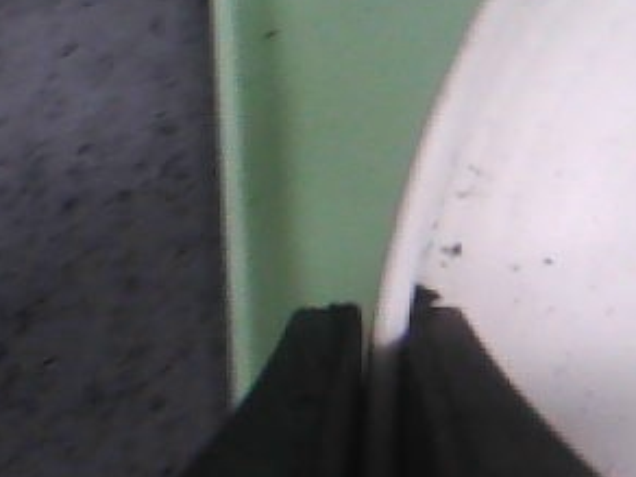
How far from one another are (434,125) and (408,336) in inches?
1.00

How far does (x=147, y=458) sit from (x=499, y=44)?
11.3 centimetres

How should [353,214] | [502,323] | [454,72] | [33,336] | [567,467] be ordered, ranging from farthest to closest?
[353,214] > [33,336] > [502,323] > [454,72] > [567,467]

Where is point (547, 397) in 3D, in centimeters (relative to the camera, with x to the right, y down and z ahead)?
(3.2, 2.2, 15.0)

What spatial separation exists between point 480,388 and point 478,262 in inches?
1.71

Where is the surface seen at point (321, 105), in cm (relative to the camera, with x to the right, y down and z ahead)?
(0.1, -2.8, 22.8)

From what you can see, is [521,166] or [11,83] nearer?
[521,166]

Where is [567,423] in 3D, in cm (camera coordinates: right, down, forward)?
(3.5, 2.6, 15.1)

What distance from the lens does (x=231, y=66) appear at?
0.211 metres

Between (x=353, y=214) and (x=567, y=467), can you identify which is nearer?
(x=567, y=467)

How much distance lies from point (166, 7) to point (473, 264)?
10.7cm

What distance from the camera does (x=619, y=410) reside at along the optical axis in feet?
0.509

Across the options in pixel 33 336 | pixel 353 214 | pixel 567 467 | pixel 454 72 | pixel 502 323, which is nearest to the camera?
pixel 567 467

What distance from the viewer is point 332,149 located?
228mm

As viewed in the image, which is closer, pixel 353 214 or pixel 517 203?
pixel 517 203

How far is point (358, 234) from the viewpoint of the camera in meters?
0.227

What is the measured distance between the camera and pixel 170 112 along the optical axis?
21.7cm

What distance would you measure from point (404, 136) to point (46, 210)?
0.253 feet

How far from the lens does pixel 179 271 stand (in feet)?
0.703

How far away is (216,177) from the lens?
0.219m

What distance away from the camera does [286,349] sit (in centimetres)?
11.0

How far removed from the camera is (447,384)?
0.332 feet

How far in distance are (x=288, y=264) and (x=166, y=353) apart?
0.098ft
